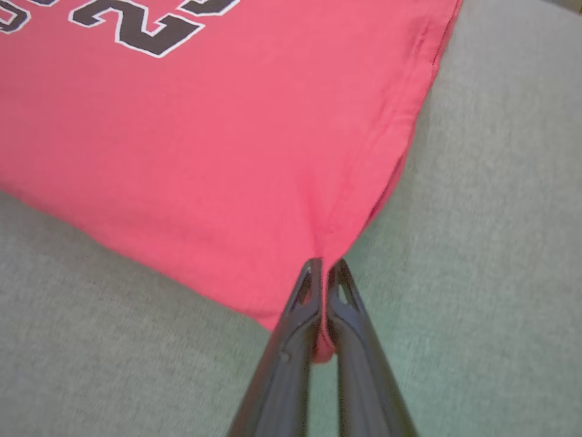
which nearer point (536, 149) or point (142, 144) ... point (142, 144)
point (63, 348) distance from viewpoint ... 6.0 inches
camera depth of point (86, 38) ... 7.7 inches
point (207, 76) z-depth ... 7.1 inches
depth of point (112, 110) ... 6.6 inches
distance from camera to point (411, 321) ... 5.8 inches
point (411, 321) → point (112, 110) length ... 7.5 inches
